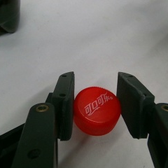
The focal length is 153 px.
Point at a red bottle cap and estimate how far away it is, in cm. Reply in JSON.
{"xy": [96, 111], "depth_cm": 8.7}
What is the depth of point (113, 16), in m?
0.178
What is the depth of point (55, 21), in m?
0.156
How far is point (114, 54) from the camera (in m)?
0.152
